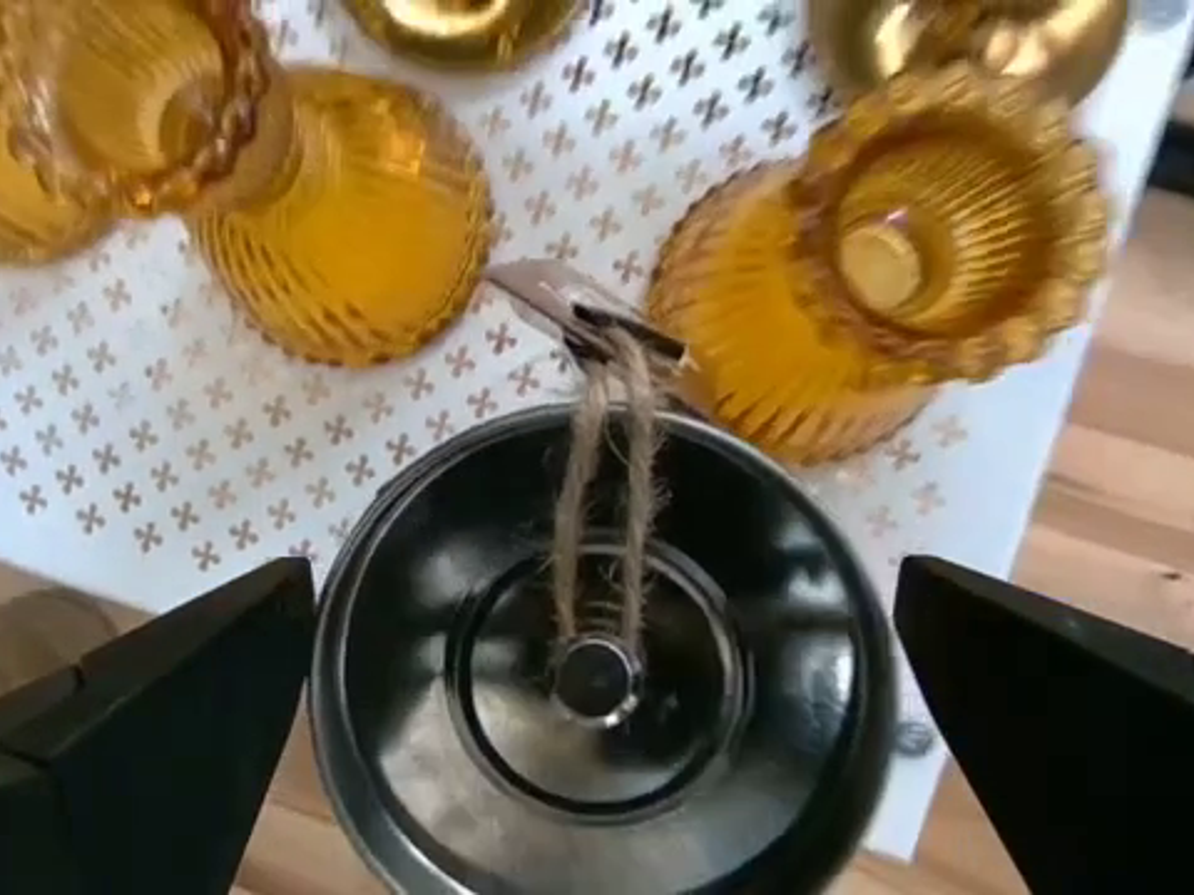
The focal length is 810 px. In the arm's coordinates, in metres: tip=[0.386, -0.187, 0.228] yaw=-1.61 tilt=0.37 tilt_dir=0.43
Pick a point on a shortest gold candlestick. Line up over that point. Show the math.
Shortest gold candlestick: at (444, 41)
Going straight down, the gripper lands at: (652, 519)
Offset right in the picture ≈ -0.047 m
Offset up in the picture ≈ 0.111 m
Picture right, in the arm's axes = (cos(yaw), sin(yaw)) = (cos(-1.61), sin(-1.61)) = (-0.039, -0.999)
Picture up, in the arm's axes = (-sin(yaw), cos(yaw)) = (0.999, -0.039)
Move = offset right · picture right + offset up · picture up = -0.047 · (-0.039, -0.999) + 0.111 · (0.999, -0.039) = (0.113, 0.043) m
New position = tip + move = (0.386, -0.187) + (0.113, 0.043) = (0.499, -0.144) m
Distance to move = √(0.113² + 0.043²) = 0.121 m
Lined up before moving (within 0.02 m)? 0.121 ≥ 0.02, so no
